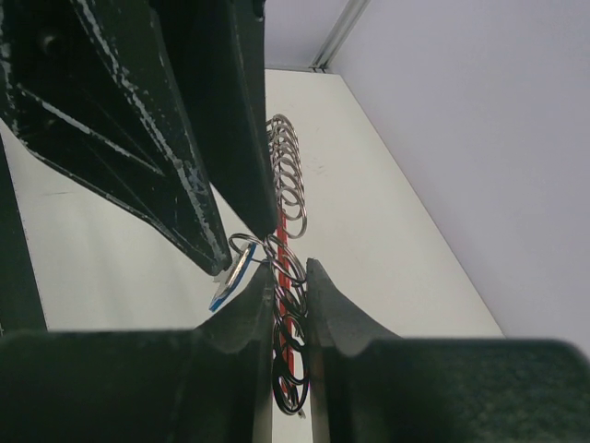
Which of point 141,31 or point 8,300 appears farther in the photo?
point 8,300

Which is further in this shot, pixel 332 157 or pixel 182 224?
pixel 332 157

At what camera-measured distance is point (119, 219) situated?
46.2cm

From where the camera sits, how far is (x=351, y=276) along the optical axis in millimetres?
592

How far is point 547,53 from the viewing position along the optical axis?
556 mm

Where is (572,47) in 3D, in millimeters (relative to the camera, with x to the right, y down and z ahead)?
(411, -265, 530)

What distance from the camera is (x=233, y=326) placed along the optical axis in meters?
0.082

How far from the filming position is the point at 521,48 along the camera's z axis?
58.0 cm

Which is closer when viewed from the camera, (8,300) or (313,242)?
(8,300)

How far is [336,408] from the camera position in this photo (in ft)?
0.186

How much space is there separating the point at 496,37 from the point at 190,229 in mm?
692

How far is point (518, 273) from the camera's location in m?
0.651

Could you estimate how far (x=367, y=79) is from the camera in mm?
831

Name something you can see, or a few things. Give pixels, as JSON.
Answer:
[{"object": "key", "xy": [230, 278]}, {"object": "red tag", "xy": [281, 232]}, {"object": "keyring", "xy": [290, 176]}]

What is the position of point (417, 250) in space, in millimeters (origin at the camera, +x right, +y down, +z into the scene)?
(235, 48, 698)

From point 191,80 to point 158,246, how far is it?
379 millimetres

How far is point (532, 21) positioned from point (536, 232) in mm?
339

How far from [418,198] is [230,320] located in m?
0.760
